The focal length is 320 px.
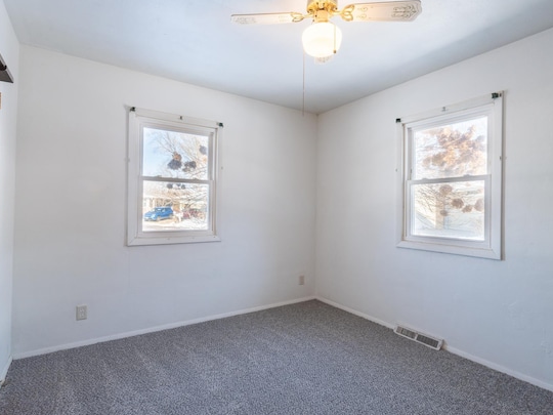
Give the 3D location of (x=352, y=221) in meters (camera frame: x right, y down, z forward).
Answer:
(0.94, 0.18, 3.91)

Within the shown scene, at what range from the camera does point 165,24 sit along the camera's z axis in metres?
2.37

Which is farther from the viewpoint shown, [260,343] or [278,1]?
[260,343]

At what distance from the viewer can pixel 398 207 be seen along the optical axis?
11.0ft

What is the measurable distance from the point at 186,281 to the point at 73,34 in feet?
7.92

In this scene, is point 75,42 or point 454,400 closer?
point 454,400

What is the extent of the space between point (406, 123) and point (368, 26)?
1.28 meters

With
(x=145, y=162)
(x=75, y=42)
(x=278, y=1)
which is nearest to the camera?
(x=278, y=1)

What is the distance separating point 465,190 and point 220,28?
2.46 metres

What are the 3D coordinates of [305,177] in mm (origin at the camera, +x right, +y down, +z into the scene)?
(407, -407, 4412)

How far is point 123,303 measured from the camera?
3.15 meters

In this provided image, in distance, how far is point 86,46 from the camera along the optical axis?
2.74m

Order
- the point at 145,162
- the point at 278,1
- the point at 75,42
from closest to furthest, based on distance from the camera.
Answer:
the point at 278,1
the point at 75,42
the point at 145,162

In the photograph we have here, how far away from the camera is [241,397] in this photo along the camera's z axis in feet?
7.19

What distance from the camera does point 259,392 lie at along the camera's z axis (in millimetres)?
2240

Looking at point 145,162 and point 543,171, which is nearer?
point 543,171

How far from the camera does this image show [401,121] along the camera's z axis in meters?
3.33

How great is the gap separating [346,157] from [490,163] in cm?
166

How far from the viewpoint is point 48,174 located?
2818 mm

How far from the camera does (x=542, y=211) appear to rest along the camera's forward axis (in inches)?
91.1

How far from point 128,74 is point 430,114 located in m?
2.95

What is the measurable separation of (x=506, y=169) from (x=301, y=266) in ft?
8.63

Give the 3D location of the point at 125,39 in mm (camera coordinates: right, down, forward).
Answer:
(-1198, -1338, 2603)
